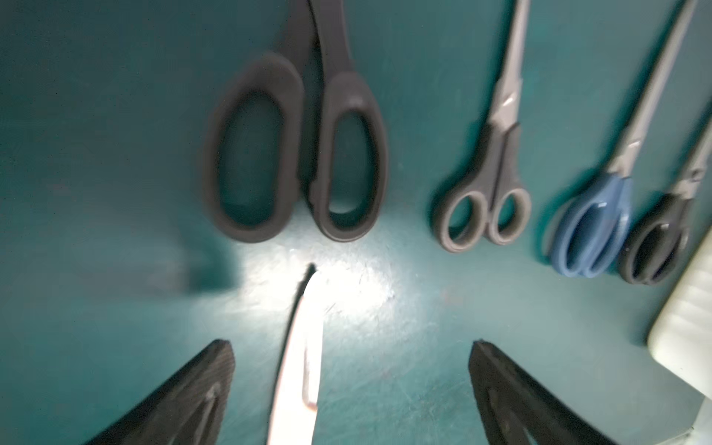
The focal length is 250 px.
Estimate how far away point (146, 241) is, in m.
0.097
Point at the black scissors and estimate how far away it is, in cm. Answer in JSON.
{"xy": [273, 76], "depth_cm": 8.6}
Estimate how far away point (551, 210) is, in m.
0.164
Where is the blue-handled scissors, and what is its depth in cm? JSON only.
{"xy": [594, 224], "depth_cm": 16.8}
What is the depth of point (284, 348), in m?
0.132
